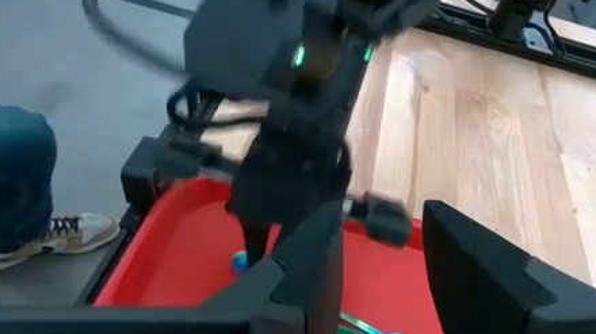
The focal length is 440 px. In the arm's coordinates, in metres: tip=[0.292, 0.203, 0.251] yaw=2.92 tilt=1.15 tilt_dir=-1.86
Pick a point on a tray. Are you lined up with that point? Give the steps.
Tray: at (172, 269)
Where the gripper would land, going straight down: below the image
Offset right in the image ≈ -0.107 m
Offset up in the image ≈ 0.109 m
Image right, in the arm's axes = (cos(yaw), sin(yaw)) = (cos(2.92), sin(2.92)) = (-0.976, 0.220)
Image up, in the arm's axes = (-sin(yaw), cos(yaw)) = (-0.220, -0.976)
Move = offset right · image right + offset up · image up = -0.107 · (-0.976, 0.220) + 0.109 · (-0.220, -0.976) = (0.080, -0.130) m
Goal = tip + move = (0.292, 0.203) + (0.080, -0.130) = (0.372, 0.073) m
Distance to move = √(0.080² + (-0.130)²) = 0.153 m
Lined up (within 0.02 m)? 0.153 ≥ 0.02, so no
